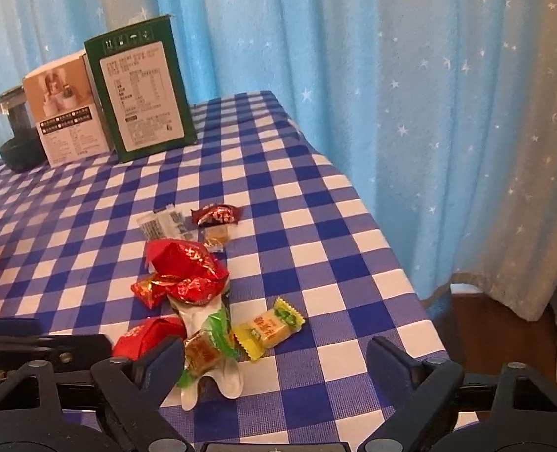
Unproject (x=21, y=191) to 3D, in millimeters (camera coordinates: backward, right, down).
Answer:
(-532, -445, -68)

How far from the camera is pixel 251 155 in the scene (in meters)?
0.479

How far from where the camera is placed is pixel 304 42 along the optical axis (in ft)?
2.471

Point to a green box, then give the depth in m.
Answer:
[143,105], 0.495 m

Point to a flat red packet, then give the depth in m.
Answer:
[148,334], 0.229 m

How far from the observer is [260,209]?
38.3 centimetres

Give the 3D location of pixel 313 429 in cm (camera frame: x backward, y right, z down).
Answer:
(-19.0, 2.0, 11.7)

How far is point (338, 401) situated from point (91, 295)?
0.774 ft

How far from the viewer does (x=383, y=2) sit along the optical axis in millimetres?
645

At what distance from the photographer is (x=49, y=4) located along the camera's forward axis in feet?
2.183

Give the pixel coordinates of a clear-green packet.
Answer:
(207, 346)

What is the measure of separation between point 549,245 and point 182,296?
1.079m

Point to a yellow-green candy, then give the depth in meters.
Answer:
[271,329], 0.240 meters

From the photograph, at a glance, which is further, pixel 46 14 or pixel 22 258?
pixel 46 14

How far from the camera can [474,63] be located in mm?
691

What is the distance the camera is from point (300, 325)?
9.60 inches

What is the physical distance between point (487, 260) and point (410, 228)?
37.1cm

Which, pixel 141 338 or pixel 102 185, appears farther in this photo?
pixel 102 185

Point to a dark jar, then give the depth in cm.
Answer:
(15, 129), 59.4 cm

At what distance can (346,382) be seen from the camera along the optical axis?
212mm

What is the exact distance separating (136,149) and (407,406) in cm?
54.5

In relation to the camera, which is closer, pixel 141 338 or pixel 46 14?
pixel 141 338

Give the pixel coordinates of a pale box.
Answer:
(66, 115)
